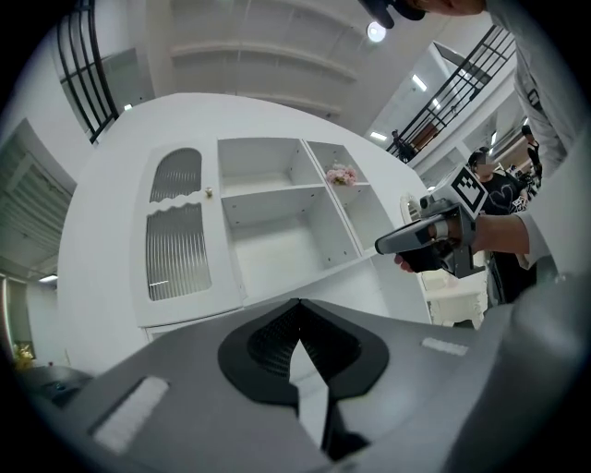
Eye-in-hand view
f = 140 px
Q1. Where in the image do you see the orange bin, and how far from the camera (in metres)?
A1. I don't see the orange bin anywhere in the frame.

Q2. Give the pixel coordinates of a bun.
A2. I don't see any bun in this image.

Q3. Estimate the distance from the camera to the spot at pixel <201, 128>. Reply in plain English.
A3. 0.77 m from the camera.

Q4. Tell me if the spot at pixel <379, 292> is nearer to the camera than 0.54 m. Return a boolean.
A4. False

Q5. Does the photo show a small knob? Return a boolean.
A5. True

